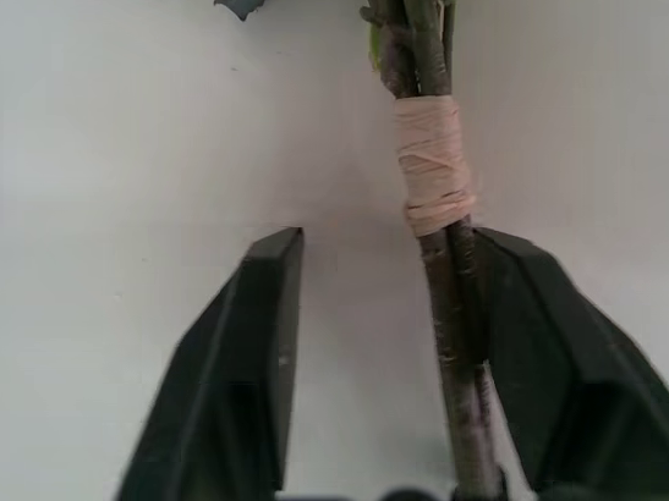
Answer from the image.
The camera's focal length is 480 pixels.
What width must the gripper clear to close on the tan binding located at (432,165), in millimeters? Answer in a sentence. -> The true width of the tan binding located at (432,165) is 12 mm.
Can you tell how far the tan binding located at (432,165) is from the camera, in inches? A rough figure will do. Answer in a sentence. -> The depth of the tan binding located at (432,165) is 3 in.
